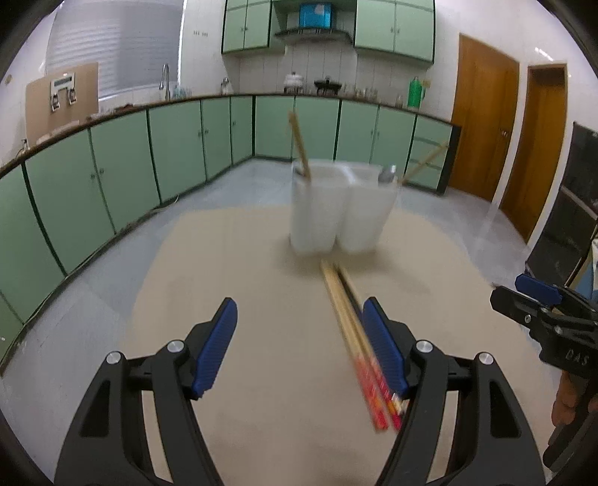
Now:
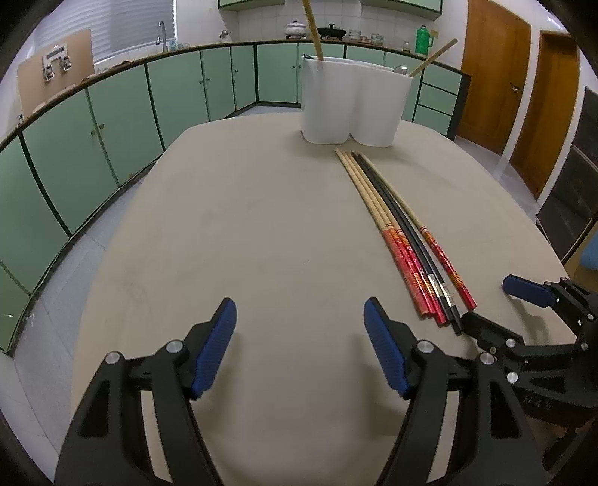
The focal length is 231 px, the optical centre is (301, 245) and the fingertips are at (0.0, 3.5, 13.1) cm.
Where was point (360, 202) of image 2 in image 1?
[337, 332]
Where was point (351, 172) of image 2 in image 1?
[332, 295]
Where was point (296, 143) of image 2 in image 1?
[284, 255]
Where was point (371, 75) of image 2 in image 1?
[357, 191]
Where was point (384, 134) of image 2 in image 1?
[368, 243]
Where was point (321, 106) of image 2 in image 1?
[308, 221]
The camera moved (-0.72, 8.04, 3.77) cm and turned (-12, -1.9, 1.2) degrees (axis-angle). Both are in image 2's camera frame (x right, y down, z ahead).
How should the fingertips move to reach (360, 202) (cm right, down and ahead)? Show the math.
Match in image 1: (337, 332)
Lens distortion: too large to triangulate
Depth ≈ 20.4 cm
Right of the camera ≈ 5.4 cm
Down from the camera ≈ -3.9 cm
Offset = (right, down, depth) − fingertips = (5.4, -3.9, 20.4) − (0.0, 3.5, 13.1) = (5.4, -7.4, 7.3) cm
Between the fingers? no
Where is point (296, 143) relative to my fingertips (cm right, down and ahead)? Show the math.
Match in image 1: (284, 255)
Lens distortion: too large to triangulate
Depth ≈ 28.9 cm
Right of the camera ≈ -0.5 cm
Down from the camera ≈ -13.7 cm
Offset = (right, down, depth) − fingertips = (-0.5, -13.7, 28.9) − (0.0, 3.5, 13.1) = (-0.5, -17.2, 15.8) cm
Between the fingers? no
